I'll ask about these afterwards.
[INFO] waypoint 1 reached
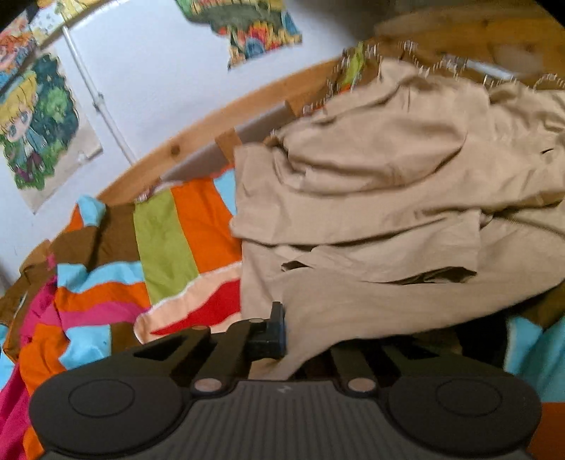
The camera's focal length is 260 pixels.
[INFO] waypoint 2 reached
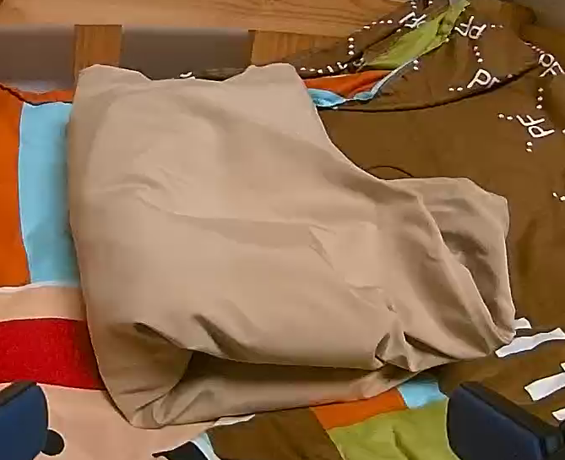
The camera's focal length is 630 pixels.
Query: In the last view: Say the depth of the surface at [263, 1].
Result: 643 millimeters
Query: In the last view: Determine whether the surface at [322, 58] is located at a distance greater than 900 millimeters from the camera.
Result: no
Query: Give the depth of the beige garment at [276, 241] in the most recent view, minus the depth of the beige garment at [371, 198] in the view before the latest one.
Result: 63 millimeters
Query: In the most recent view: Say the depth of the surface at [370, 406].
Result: 360 millimeters
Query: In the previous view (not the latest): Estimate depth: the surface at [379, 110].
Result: 309 millimeters
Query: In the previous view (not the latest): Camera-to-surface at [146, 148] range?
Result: 562 millimeters
